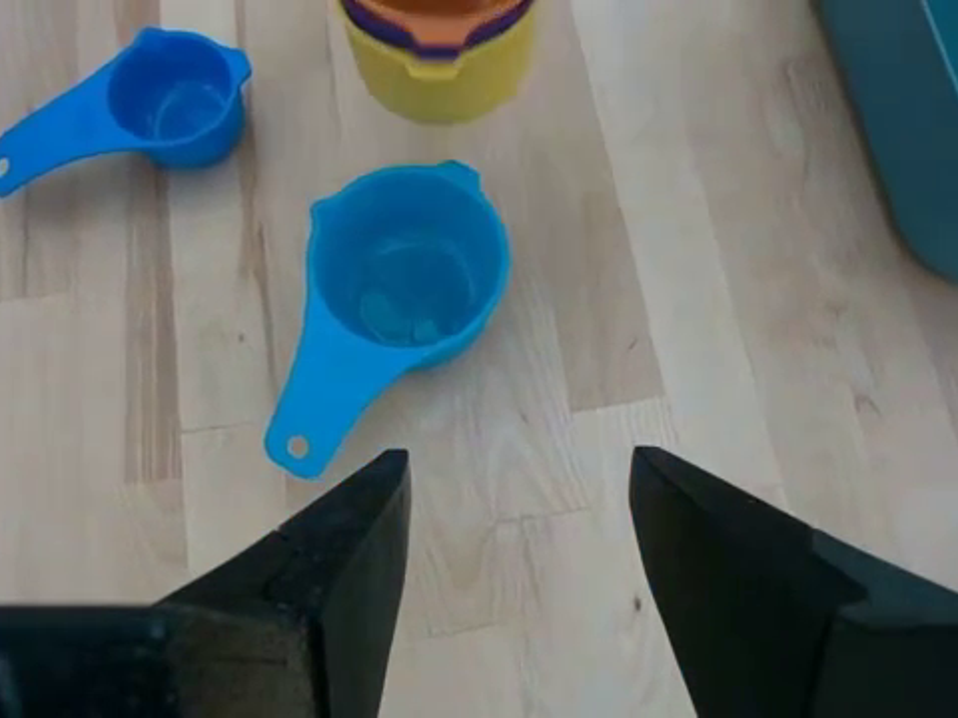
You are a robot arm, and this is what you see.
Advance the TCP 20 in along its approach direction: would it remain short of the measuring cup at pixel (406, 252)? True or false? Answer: False
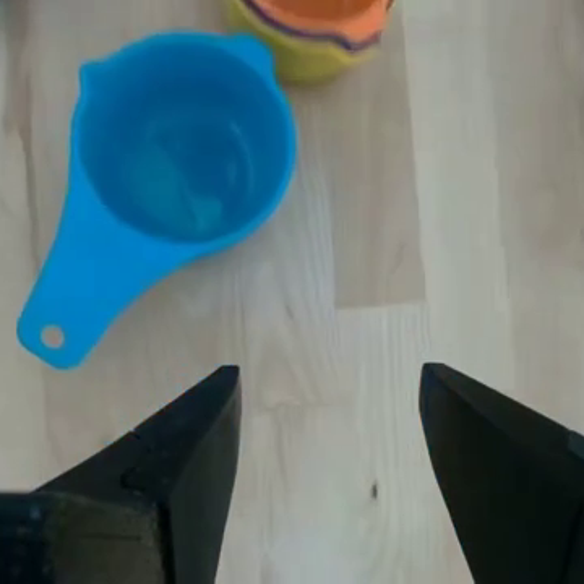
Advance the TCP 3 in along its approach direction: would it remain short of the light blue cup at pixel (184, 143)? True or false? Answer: True
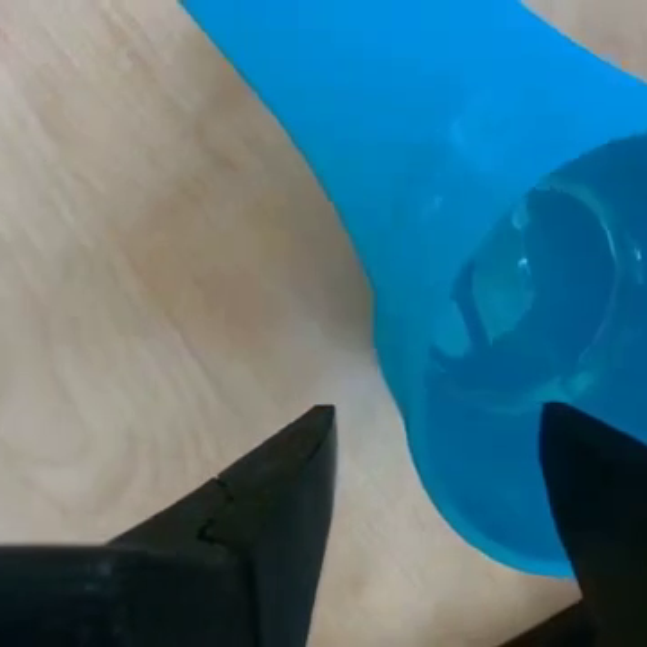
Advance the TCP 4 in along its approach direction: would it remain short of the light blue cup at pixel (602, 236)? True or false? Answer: False
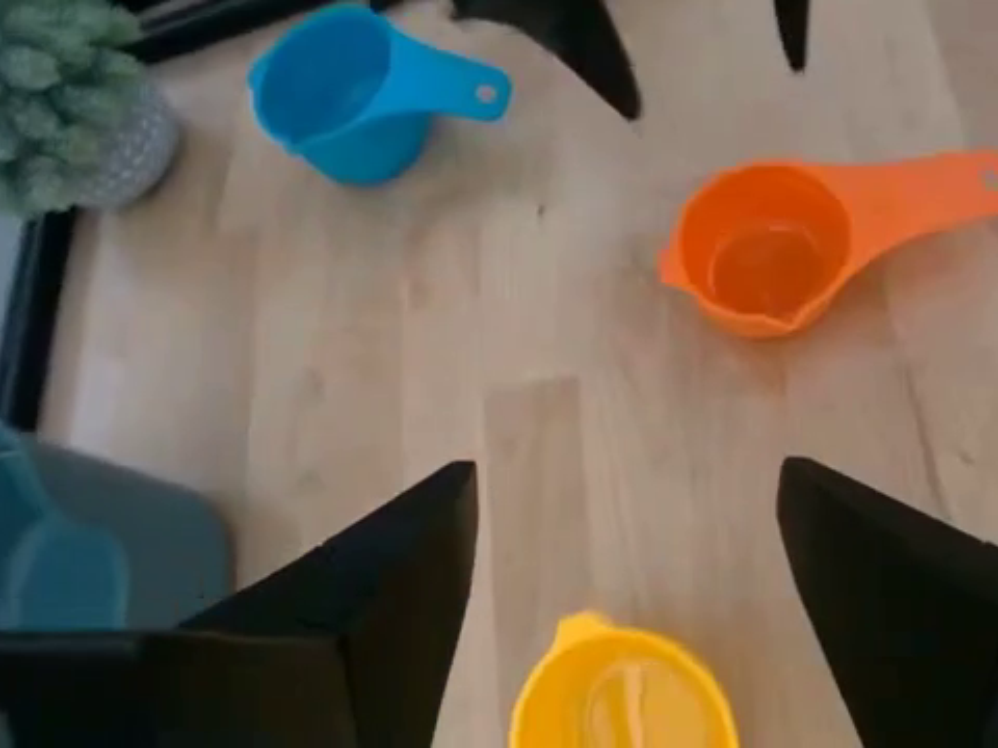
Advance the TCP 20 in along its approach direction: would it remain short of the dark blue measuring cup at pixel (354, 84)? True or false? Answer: False
